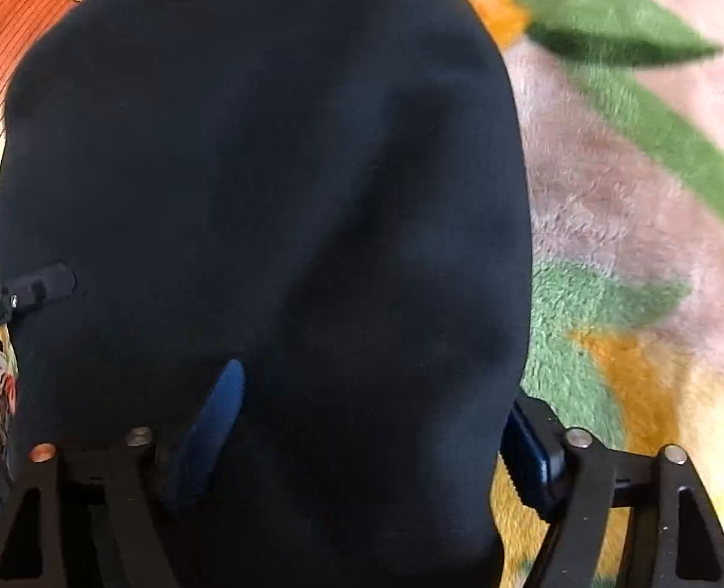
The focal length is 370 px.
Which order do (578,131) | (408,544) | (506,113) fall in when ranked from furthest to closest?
(578,131), (506,113), (408,544)

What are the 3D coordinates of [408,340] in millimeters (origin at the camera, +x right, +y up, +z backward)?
(12, -12, -94)

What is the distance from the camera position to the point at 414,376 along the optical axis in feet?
0.297

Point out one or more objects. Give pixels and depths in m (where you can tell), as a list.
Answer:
- pants [273,179]: 0.111 m
- floral blanket [668,168]

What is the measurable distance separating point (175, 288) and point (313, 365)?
0.177 feet

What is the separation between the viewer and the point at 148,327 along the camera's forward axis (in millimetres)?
111

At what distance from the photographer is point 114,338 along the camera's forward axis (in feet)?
0.362

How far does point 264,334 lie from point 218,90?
0.088m

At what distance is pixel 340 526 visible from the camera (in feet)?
0.286

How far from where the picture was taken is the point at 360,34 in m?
0.107

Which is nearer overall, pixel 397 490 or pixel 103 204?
pixel 397 490

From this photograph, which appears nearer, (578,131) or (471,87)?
(471,87)

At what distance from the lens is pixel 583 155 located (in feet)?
0.436

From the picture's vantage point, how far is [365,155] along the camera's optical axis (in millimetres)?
106

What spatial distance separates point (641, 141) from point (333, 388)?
165mm

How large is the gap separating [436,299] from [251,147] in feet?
0.252

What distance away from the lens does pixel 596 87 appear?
0.132m

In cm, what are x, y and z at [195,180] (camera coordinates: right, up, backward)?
(-5.7, 3.8, -11.3)
